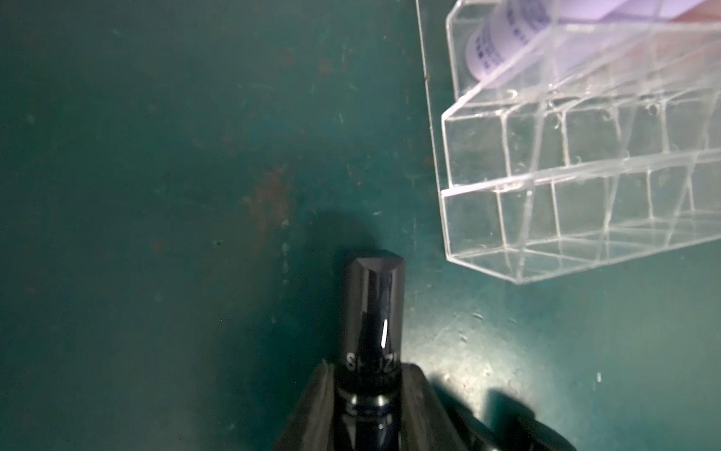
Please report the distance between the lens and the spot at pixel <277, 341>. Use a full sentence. The spot at pixel <277, 341> is at a depth of 0.092 m.
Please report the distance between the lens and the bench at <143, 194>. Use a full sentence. The bench at <143, 194> is at a depth of 0.084 m.
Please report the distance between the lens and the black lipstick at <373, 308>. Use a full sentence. The black lipstick at <373, 308> is at a depth of 0.078 m.
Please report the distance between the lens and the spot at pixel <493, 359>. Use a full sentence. The spot at pixel <493, 359> is at a depth of 0.106 m.
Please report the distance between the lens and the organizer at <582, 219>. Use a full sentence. The organizer at <582, 219> is at a depth of 0.111 m.
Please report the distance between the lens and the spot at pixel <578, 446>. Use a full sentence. The spot at pixel <578, 446> is at a depth of 0.115 m.
